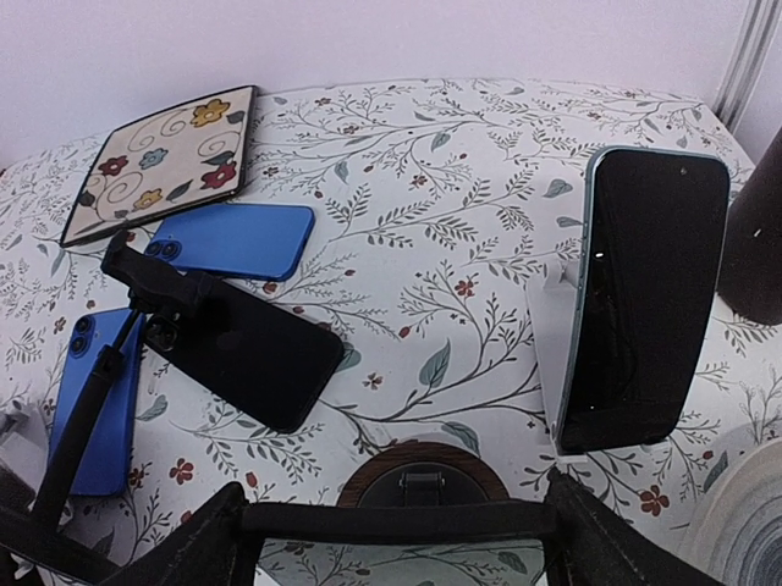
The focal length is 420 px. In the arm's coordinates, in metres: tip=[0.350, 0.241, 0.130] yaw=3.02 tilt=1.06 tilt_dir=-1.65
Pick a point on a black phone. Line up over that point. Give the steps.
Black phone: pixel (264, 359)
Going straight down, the gripper lands at: (398, 503)
Gap right in the picture ≈ -0.092 m
Gap up in the picture ≈ 0.101 m
Picture right, in the arm's axes = (cos(yaw), sin(yaw)) = (cos(3.02), sin(3.02)) = (-0.993, 0.121)
Picture up, in the arm's axes = (-sin(yaw), cos(yaw)) = (-0.121, -0.993)
Move = gap right × picture right + gap up × picture up = -0.092 × (-0.993, 0.121) + 0.101 × (-0.121, -0.993) = (0.079, -0.111) m
Goal = tip + move = (0.350, 0.241) + (0.079, -0.111) = (0.429, 0.130) m
Distance to move = √(0.079² + (-0.111)²) = 0.136 m
Already lined up (within 0.02 m)? 0.136 ≥ 0.02, so no
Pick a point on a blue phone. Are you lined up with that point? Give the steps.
Blue phone: pixel (253, 241)
Going straight down, the gripper lands at: (398, 503)
Gap right in the picture ≈ -0.117 m
Gap up in the picture ≈ 0.200 m
Picture right, in the arm's axes = (cos(yaw), sin(yaw)) = (cos(3.02), sin(3.02)) = (-0.993, 0.121)
Picture up, in the arm's axes = (-sin(yaw), cos(yaw)) = (-0.121, -0.993)
Move = gap right × picture right + gap up × picture up = -0.117 × (-0.993, 0.121) + 0.200 × (-0.121, -0.993) = (0.092, -0.213) m
Goal = tip + move = (0.350, 0.241) + (0.092, -0.213) = (0.442, 0.028) m
Distance to move = √(0.092² + (-0.213)²) = 0.232 m
Lined up (within 0.02 m)? 0.232 ≥ 0.02, so no
